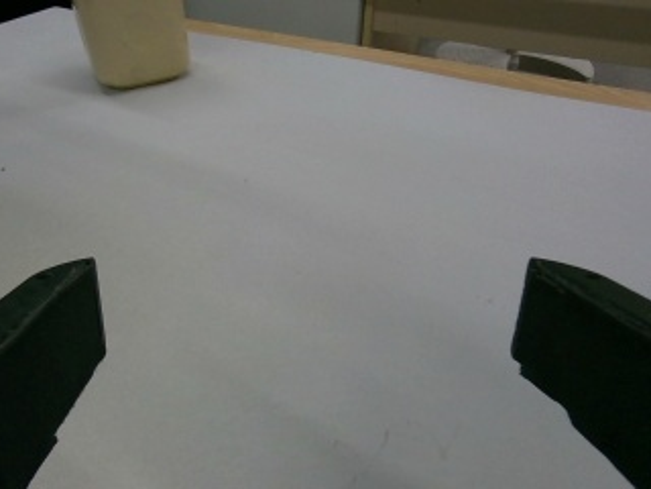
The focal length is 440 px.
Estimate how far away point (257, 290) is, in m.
0.201
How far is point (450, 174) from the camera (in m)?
0.263
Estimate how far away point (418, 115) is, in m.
0.320
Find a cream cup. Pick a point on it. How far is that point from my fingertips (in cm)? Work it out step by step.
Where the fingertips would meet: at (302, 270), depth ≈ 11.2 cm
Cream cup: at (133, 39), depth ≈ 34.8 cm
Forward = object depth - fingertip depth = 34.8 - 11.2 = 23.6 cm
Right of the fingertips ≈ -11.5 cm
Down from the fingertips ≈ -16.8 cm
Distance = √(forward² + right² + down²) = √(23.6² + (-11.5)² + (-16.8)²) = 31.2 cm
